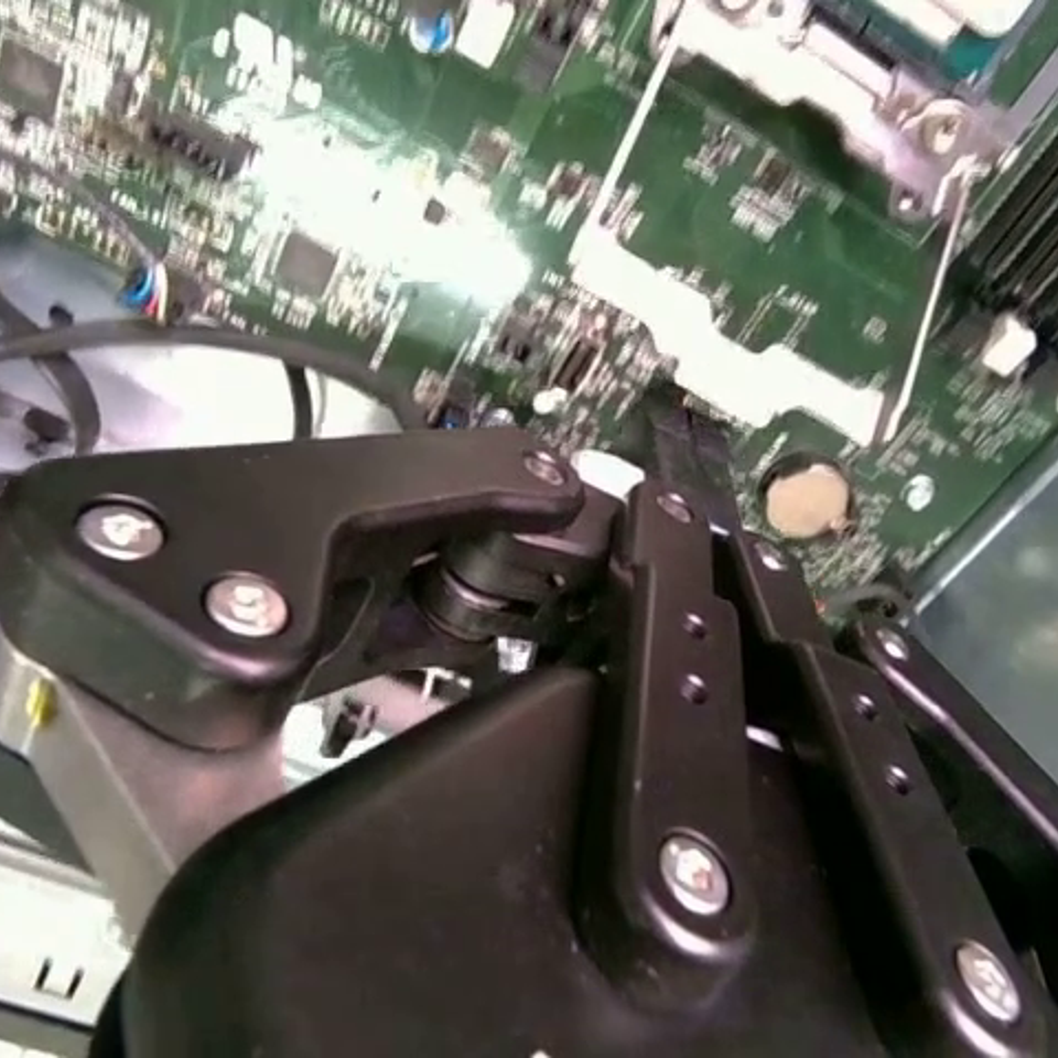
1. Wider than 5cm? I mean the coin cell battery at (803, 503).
nope
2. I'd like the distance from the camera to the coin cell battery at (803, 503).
20.5cm
